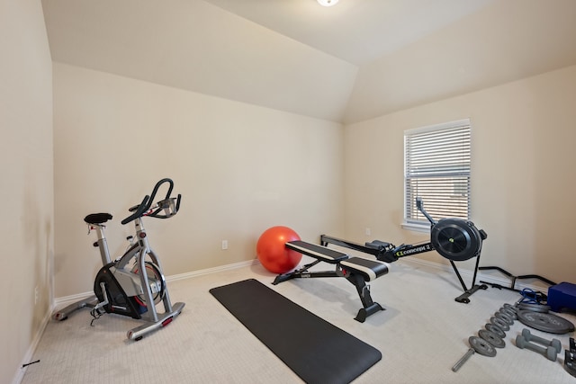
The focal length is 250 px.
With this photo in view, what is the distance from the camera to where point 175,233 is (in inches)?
126

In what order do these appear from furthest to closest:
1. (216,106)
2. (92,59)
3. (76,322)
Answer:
(216,106) → (92,59) → (76,322)

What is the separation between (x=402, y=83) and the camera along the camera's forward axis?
11.8 feet

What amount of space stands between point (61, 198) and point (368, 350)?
317 cm

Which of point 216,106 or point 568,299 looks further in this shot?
point 216,106

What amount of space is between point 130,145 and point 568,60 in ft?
15.5

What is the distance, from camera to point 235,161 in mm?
3686

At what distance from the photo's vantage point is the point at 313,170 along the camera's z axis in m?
4.59

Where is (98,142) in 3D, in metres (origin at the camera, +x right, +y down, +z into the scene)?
(-2.07, -0.54, 2.76)

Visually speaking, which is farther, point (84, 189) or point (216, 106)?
point (216, 106)

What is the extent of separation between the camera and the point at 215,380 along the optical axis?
155 centimetres

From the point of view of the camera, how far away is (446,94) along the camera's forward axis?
3.42 metres

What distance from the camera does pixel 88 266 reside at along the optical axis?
2.71 m

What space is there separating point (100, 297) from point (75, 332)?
29 cm

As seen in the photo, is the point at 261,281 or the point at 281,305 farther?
the point at 261,281

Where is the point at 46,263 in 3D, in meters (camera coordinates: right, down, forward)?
(-2.16, 0.64, 2.26)

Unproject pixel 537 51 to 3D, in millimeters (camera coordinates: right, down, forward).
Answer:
(2545, -1431, 2578)

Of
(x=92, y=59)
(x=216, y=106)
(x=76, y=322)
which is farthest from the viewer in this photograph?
(x=216, y=106)

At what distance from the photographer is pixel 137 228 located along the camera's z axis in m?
2.14

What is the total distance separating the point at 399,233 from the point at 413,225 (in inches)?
11.0

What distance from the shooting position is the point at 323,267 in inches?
146

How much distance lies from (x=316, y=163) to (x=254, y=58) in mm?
2060

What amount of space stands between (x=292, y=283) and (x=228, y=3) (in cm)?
311
